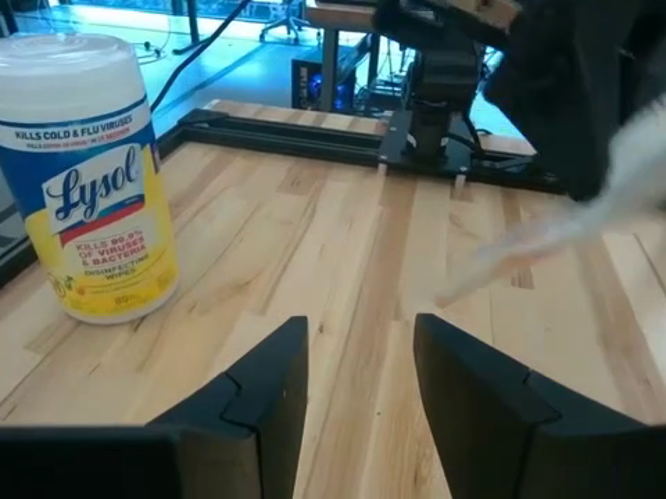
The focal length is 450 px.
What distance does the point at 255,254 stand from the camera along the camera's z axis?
1.540 feet

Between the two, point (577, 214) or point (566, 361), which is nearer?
point (577, 214)

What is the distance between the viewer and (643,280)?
46.6 centimetres

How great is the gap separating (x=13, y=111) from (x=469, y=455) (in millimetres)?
315

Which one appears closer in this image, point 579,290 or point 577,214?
point 577,214

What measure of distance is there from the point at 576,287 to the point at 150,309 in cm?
40.7

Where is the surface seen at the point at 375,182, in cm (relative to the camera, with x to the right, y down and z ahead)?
(5.7, -9.1, 61.0)

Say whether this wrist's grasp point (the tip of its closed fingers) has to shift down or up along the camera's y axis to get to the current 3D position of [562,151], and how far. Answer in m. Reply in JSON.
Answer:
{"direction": "up", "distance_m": 0.054}

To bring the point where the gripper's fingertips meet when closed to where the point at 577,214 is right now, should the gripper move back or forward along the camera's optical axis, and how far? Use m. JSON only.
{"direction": "forward", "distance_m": 0.036}

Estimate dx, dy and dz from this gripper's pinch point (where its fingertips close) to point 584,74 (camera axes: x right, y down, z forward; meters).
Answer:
(0.075, -0.078, 0.039)

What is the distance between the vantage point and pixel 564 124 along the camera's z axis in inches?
6.17

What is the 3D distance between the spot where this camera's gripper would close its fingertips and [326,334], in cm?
28.0

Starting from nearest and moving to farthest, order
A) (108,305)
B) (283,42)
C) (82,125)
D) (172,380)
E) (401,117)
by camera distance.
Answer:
(82,125), (172,380), (108,305), (401,117), (283,42)

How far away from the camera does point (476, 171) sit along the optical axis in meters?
0.615

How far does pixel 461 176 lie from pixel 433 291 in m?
0.228

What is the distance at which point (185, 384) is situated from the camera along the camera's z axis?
0.337m

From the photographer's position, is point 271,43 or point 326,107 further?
point 271,43

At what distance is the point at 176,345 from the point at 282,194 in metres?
0.261

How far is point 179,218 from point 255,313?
18.6 centimetres

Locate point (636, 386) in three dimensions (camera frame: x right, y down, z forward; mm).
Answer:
(240, 108, 355)

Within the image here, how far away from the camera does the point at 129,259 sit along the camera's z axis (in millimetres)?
350

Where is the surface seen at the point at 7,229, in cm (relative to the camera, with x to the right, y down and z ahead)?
(-146.1, -9.1, 196.9)

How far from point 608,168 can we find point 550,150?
2.8cm

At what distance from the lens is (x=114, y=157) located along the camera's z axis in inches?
11.97

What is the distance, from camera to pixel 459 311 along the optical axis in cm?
41.6

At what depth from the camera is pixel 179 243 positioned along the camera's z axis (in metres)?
0.478

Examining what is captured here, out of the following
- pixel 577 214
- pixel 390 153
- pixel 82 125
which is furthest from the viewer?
pixel 390 153
